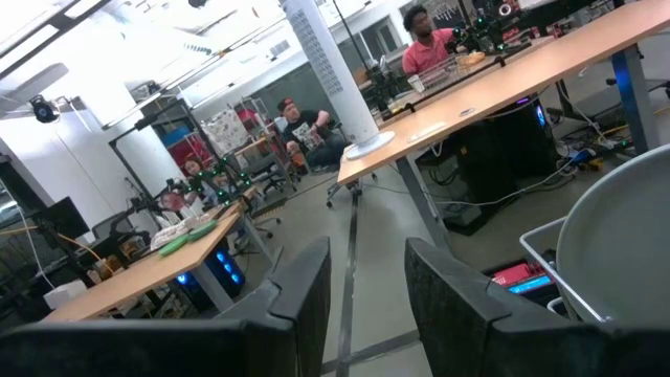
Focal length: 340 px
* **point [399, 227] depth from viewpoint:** 2.59 meters
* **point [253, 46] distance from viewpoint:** 4.85 meters
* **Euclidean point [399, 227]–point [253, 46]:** 3.67 meters
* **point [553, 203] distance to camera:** 1.91 meters
